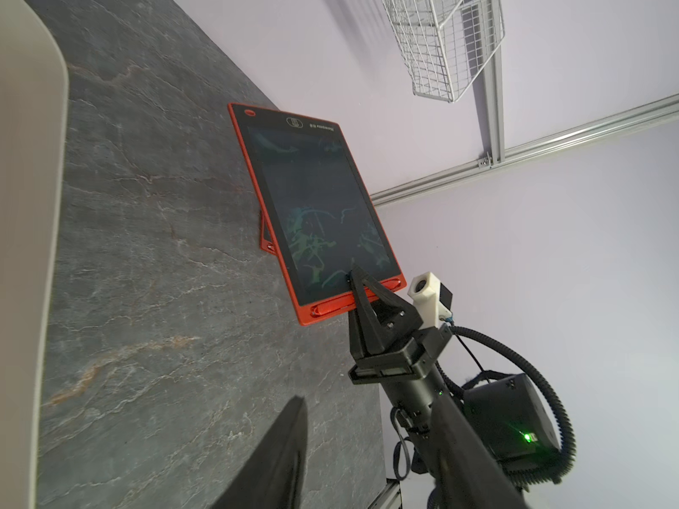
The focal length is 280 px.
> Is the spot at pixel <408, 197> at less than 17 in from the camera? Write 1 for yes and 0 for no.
0
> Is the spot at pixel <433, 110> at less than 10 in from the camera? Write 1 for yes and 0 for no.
0
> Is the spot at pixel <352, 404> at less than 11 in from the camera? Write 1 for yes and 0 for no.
0
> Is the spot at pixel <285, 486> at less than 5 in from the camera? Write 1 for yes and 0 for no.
1
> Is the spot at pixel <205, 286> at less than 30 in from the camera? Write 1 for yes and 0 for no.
1
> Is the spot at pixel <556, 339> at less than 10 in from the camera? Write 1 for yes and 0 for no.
0
